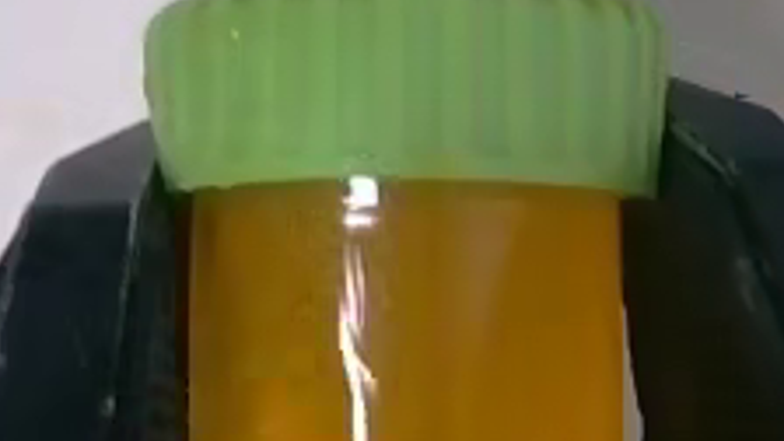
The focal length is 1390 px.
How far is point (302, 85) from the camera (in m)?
0.08
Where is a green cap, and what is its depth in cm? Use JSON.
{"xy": [400, 75], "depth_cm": 7.8}
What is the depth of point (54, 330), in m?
0.07
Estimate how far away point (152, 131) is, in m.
0.09
